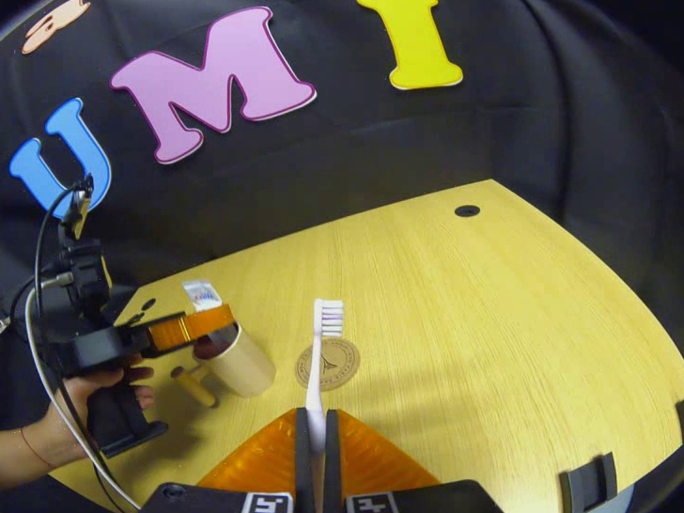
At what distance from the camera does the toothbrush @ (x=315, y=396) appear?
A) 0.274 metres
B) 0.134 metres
B
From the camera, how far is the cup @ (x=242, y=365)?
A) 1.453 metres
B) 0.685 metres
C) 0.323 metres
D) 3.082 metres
C
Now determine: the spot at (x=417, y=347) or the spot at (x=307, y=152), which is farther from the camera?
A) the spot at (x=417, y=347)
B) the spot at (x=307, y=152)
B
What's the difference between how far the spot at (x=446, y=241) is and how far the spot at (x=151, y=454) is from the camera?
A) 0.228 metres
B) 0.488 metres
A
